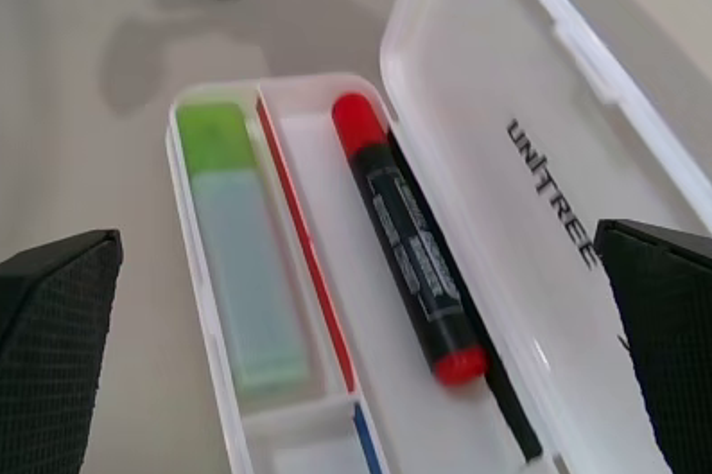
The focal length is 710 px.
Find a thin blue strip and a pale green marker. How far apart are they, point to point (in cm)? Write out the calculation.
Thin blue strip: pixel (359, 419), depth ≈ 21.3 cm
Pale green marker: pixel (243, 254), depth ≈ 24.7 cm
Offset across the image ≈ 6.0 cm
Depth offset = 24.7 - 21.3 = 3.4 cm
Total distance = √(offset across the image² + depth offset²) = √(6.0² + 3.4²) = 6.9 cm
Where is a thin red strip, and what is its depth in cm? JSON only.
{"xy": [264, 114], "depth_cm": 28.2}
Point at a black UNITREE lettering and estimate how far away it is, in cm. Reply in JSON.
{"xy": [538, 162], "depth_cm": 21.4}
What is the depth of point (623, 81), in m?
0.18
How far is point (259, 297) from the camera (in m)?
0.24
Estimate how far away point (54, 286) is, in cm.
7.8
